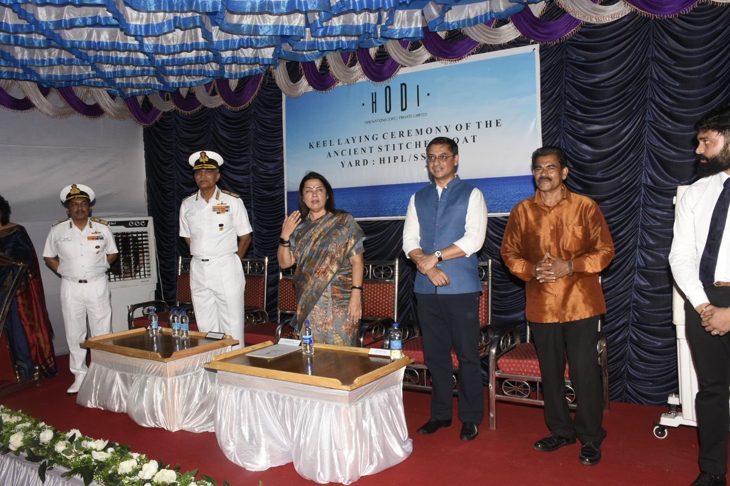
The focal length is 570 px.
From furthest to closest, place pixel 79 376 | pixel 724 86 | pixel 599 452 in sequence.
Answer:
pixel 79 376 > pixel 724 86 > pixel 599 452

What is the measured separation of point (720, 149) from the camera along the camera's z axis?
7.64 ft

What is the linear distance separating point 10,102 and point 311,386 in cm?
464

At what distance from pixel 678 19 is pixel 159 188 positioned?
201 inches

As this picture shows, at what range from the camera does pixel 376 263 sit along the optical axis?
450 centimetres

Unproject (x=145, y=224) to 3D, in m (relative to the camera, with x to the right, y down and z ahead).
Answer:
(-2.38, -0.20, 6.19)

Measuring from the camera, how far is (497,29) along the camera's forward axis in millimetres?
3885

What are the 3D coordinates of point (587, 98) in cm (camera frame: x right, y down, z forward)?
(148, -97, 380)

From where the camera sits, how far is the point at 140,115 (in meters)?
6.12

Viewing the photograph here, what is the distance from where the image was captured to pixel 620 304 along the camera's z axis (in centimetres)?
378

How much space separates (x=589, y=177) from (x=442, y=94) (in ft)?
4.08

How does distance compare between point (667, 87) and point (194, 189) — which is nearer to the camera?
point (667, 87)

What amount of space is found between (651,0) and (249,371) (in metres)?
3.11

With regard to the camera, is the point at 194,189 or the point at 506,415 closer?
the point at 506,415

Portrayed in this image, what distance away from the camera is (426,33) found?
4.20 meters

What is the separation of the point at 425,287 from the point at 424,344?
0.33 metres

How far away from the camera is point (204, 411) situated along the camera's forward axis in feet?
11.5

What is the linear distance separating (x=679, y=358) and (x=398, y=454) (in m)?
1.63

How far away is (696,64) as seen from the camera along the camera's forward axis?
3.46 m

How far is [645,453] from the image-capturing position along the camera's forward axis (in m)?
2.94

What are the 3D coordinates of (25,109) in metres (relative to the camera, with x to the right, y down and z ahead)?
(-3.28, -1.30, 5.52)

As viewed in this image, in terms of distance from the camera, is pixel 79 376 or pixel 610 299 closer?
pixel 610 299

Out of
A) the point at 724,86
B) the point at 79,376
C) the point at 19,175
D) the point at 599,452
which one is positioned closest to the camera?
the point at 599,452
